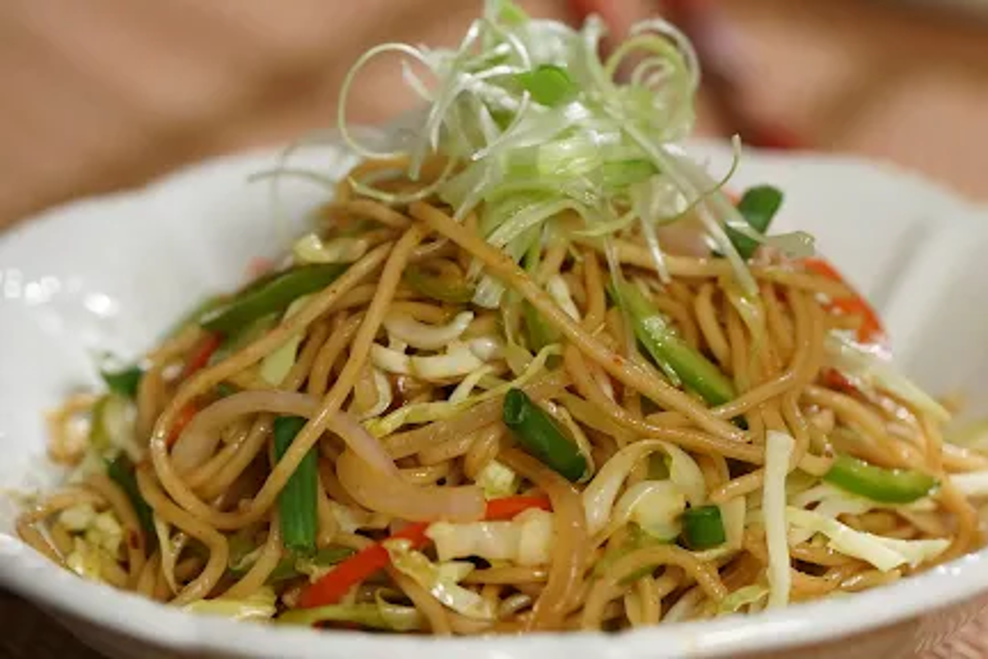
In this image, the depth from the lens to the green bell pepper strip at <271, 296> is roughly 35.9 centimetres.
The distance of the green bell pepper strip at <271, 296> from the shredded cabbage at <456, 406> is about 4.7 centimetres.
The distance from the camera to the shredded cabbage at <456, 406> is 33.4 centimetres.
